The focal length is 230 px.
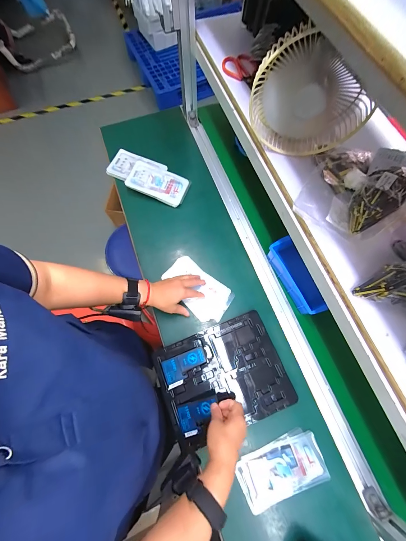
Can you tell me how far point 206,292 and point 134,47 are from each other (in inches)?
94.80

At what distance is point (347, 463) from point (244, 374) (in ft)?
0.951

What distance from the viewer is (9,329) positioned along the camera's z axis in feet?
0.687

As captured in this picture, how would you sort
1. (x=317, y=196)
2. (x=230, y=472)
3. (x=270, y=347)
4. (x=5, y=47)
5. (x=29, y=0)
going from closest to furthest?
(x=230, y=472)
(x=317, y=196)
(x=270, y=347)
(x=29, y=0)
(x=5, y=47)

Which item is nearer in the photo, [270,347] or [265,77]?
[265,77]

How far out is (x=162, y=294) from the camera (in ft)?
1.712

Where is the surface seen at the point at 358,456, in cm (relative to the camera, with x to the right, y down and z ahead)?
(34.4, 41.0, 51.1)

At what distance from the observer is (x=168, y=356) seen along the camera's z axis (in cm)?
54.5

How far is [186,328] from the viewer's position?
23.09 inches

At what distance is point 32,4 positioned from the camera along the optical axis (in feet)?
5.093

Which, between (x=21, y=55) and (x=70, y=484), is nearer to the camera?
(x=70, y=484)

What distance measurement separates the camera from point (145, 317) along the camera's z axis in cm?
105.9

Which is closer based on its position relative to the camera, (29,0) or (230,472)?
(230,472)

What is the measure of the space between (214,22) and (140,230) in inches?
21.75

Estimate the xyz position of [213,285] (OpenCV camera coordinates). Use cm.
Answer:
(2.7, 4.0, 61.7)

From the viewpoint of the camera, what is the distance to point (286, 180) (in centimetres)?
51.2

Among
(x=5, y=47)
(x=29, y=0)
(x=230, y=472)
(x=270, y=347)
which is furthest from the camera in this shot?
(x=5, y=47)

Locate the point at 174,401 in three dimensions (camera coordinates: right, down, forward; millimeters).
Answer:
(-64, 291, 516)

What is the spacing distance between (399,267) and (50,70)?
8.787 feet

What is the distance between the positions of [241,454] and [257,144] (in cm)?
66.6

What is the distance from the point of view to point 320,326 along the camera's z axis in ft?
2.001

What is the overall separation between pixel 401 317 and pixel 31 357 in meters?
0.507

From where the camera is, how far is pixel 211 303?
1.994ft
